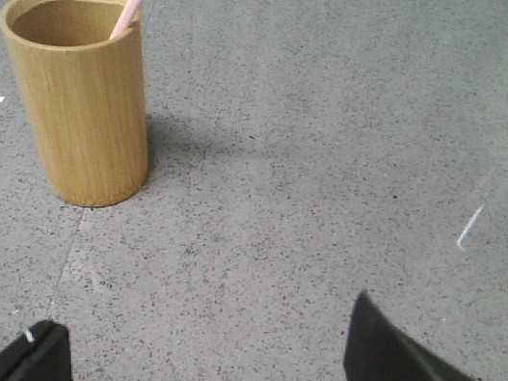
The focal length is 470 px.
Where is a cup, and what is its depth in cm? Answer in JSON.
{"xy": [80, 77], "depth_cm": 27.5}
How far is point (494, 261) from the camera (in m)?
0.336
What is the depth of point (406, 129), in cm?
42.7
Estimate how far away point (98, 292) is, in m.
0.314
